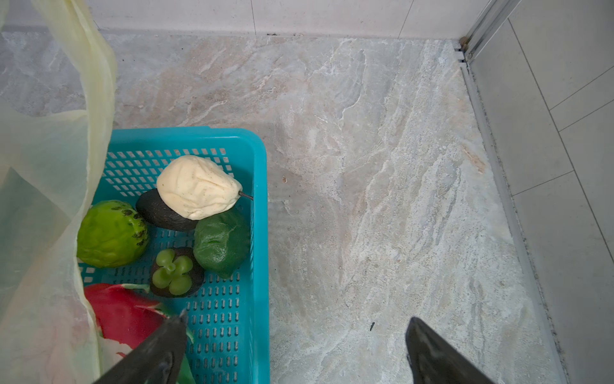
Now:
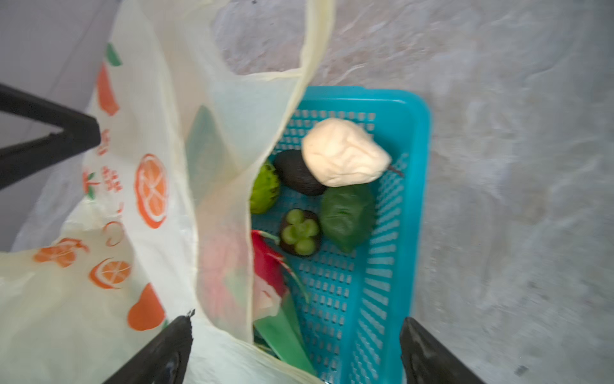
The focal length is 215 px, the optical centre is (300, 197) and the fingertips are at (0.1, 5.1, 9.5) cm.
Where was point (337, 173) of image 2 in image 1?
[196, 207]
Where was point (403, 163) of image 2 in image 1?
[252, 188]
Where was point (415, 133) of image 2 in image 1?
[254, 163]
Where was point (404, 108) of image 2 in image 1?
[244, 142]
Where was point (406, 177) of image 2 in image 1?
[253, 200]
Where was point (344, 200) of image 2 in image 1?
[212, 230]
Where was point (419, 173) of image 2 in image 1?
[262, 196]
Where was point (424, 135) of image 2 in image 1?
[262, 163]
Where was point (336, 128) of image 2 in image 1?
[183, 166]
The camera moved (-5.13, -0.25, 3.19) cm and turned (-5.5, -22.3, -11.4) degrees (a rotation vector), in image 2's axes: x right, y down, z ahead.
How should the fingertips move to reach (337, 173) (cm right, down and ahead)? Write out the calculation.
Match in image 1: (196, 207)
Lens distortion: small
Corrected for the turn = (196, 207) rotated by (5.5, 22.3, 11.4) degrees = (288, 175)
Disparity in x = 288 - 337 = -49 px
Pixels from centre = 288 - 300 = -12 px
Depth = (focal length * move right - pixels from centre * move ahead) / disparity = (215 * (-5.13) - (-12) * 3.19) / (-49) = (-1102.95 - (-38.28)) / (-49) = -1064.67 / (-49) = 21.7 cm
Right of the camera ~ 3.8 cm
Down from the camera ~ -2.2 cm
From the fingertips = (right, down, depth) - fingertips = (3.8, -2.2, 21.7) - (0.1, 5.1, 9.5) = (3.7, -7.3, 12.2) cm
Would the fingertips close on that exact spot? no
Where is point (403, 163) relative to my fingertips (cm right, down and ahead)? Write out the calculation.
Match in image 1: (252, 188)
Lens distortion: small
Corrected for the turn = (252, 188) rotated by (5.5, 22.3, 11.4) degrees = (341, 166)
Disparity in x = 341 - 403 = -62 px
Pixels from centre = 341 - 300 = 41 px
Depth = (focal length * move right - pixels from centre * move ahead) / disparity = (215 * (-5.13) - 41 * 3.19) / (-62) = (-1102.95 - 130.79) / (-62) = -1233.74 / (-62) = 19.9 cm
Right of the camera = (x - centre x) * depth / focal length = (403 - 300) * 19.9 / 215 = 9.5 cm
Down from the camera = (y - centre y) * depth / focal length = (163 - 197) * 19.9 / 215 = -3.1 cm
From the fingertips = (right, down, depth) - fingertips = (9.5, -3.1, 19.9) - (0.1, 5.1, 9.5) = (9.4, -8.2, 10.4) cm
Would the fingertips close on that exact spot? no
